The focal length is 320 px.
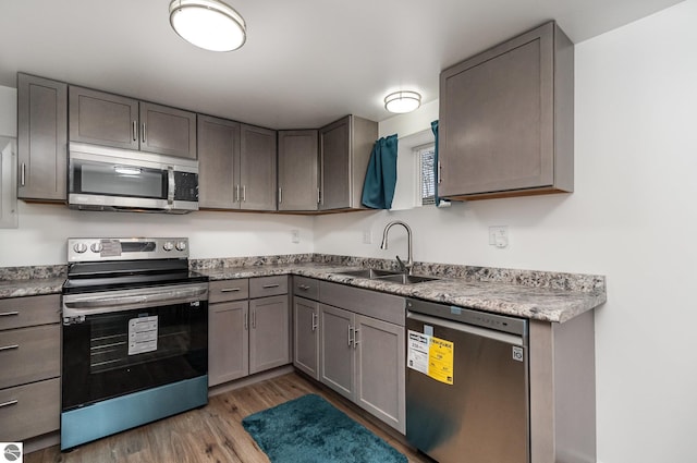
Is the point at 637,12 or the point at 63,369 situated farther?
the point at 63,369

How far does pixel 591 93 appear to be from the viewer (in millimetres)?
1665

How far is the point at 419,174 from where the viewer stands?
2703mm

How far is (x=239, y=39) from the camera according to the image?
4.69 ft

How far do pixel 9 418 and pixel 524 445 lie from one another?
260cm

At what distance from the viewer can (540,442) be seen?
1.29 m

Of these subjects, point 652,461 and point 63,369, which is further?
point 63,369

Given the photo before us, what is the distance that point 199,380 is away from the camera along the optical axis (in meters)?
2.31

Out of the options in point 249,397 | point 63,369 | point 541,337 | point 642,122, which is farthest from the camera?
point 249,397

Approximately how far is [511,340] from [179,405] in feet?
7.08

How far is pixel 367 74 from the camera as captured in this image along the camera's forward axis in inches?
82.4

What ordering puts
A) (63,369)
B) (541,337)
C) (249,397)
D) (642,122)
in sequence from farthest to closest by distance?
1. (249,397)
2. (63,369)
3. (642,122)
4. (541,337)

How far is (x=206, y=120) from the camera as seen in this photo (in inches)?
107

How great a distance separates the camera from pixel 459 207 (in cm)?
227

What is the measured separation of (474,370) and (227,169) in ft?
7.98

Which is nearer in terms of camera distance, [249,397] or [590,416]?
[590,416]

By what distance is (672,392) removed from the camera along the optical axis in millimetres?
1438

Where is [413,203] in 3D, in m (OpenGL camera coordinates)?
(0.54, 0.24, -2.71)

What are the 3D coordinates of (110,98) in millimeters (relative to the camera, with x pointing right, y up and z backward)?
(-1686, 941, -2291)

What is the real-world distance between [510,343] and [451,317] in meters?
0.28

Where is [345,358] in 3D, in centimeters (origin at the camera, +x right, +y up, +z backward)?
(-2, -89, -226)

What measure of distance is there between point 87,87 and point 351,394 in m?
2.77

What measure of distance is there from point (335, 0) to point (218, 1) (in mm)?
493
